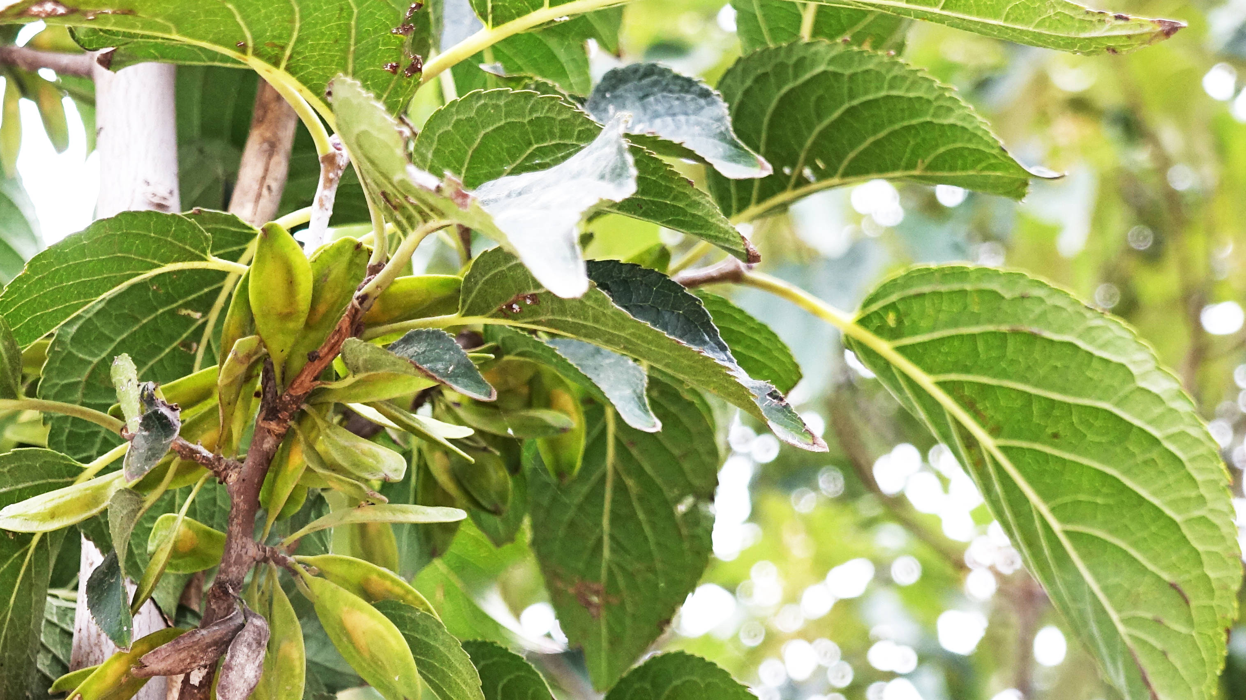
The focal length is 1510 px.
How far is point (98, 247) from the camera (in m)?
0.337
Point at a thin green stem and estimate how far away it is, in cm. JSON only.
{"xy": [400, 257], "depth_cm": 30.1}
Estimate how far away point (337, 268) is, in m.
0.306
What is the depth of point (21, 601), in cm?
34.9
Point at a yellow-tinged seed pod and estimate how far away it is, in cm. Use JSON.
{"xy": [279, 292], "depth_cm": 29.6}
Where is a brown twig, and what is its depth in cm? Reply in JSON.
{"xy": [257, 471], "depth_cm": 30.4}
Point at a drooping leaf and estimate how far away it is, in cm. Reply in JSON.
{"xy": [634, 329], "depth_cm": 28.7}
